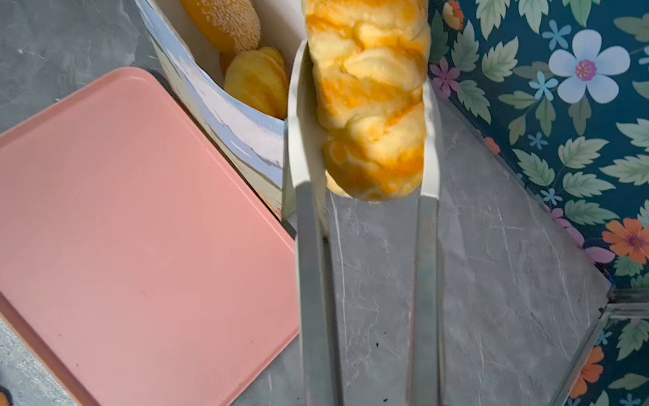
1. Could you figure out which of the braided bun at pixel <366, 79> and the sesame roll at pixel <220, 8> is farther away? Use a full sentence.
Looking at the braided bun at pixel <366, 79> and the sesame roll at pixel <220, 8>, the one further back is the sesame roll.
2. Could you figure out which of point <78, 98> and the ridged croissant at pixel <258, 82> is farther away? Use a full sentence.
Looking at point <78, 98> and the ridged croissant at pixel <258, 82>, the one further back is point <78, 98>.
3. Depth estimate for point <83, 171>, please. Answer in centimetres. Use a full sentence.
From the lens, point <83, 171> is about 45.8 centimetres away.
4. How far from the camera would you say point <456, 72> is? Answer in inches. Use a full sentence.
The estimated depth of point <456, 72> from the camera is 21.6 inches.
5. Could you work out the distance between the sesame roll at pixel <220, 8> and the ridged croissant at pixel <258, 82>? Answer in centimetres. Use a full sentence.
The actual distance between the sesame roll at pixel <220, 8> and the ridged croissant at pixel <258, 82> is close to 7.0 centimetres.
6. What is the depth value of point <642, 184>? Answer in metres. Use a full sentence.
In camera coordinates, point <642, 184> has a depth of 0.422 metres.
